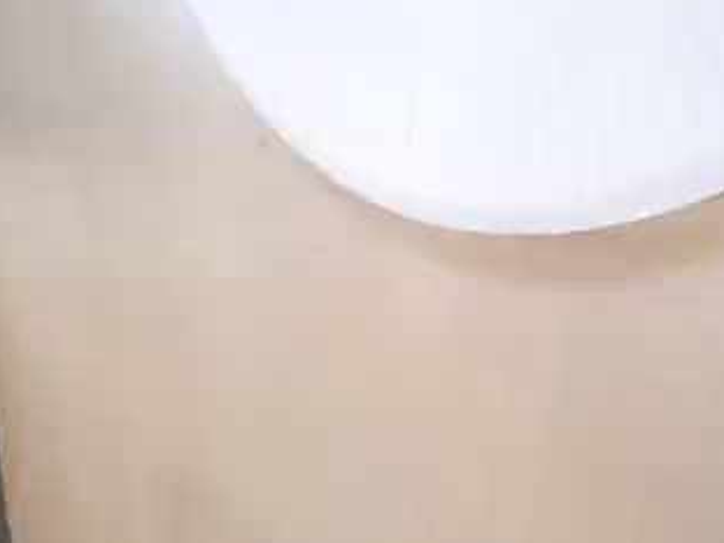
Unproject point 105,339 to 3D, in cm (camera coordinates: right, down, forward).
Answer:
(-9.4, 2.5, 28.7)

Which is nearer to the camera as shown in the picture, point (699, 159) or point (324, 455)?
point (699, 159)

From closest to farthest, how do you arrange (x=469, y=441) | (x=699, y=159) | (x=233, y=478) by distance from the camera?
1. (x=699, y=159)
2. (x=469, y=441)
3. (x=233, y=478)

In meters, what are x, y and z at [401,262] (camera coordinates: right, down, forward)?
(0.008, -0.002, 0.165)

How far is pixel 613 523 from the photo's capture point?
5.72 inches

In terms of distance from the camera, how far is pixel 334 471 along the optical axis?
19.9 cm

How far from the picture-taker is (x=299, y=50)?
0.163 m

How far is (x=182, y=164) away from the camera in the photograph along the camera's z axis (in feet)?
0.722

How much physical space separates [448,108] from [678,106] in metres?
0.039

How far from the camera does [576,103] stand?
12.2 cm

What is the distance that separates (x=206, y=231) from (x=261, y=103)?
0.189ft

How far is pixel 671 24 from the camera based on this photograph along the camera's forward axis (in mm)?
111

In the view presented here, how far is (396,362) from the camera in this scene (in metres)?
0.173

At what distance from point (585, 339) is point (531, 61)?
0.151 feet

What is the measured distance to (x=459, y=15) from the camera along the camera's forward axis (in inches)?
5.33

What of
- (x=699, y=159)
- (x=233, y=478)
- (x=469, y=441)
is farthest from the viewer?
(x=233, y=478)

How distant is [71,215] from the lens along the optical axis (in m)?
0.287

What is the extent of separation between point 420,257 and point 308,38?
4.9cm

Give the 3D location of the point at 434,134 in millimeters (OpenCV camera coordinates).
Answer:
(12, -24, 142)

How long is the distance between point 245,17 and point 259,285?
0.223ft

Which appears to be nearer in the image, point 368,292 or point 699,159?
point 699,159

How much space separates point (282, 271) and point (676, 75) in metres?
0.107

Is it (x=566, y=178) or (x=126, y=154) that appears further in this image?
(x=126, y=154)
